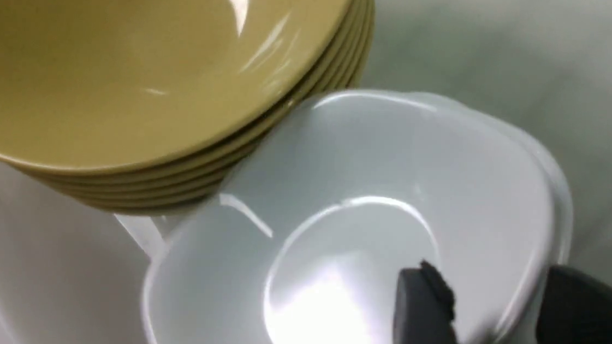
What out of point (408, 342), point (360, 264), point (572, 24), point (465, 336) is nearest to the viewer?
point (408, 342)

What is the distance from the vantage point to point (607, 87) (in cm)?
28.4

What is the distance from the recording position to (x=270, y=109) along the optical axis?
0.208m

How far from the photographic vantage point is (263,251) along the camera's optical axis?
0.208 meters

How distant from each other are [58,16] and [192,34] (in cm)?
8.4

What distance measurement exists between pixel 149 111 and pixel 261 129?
0.111 meters

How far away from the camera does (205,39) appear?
309 mm

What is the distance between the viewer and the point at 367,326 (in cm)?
18.1

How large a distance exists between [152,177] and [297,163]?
5.9cm

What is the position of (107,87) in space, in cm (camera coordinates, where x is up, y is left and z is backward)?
(5.2, 12.2, -30.7)

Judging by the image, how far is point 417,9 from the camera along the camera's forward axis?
1.110ft

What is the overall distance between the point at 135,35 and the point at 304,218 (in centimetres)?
19.1

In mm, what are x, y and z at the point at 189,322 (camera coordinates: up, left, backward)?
(-59, 46, -194)

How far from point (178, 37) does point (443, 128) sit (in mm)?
201

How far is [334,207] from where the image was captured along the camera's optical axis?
20.7 centimetres

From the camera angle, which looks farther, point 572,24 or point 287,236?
point 572,24

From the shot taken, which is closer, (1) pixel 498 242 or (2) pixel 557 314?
(2) pixel 557 314

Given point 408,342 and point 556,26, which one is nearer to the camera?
point 408,342

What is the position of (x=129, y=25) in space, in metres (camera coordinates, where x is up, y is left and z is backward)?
(0.095, 0.115, -0.323)

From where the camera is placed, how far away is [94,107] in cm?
28.9

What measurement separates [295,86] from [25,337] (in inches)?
7.93

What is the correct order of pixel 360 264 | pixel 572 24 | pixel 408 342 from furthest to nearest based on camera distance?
pixel 572 24, pixel 360 264, pixel 408 342

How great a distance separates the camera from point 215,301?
199 millimetres
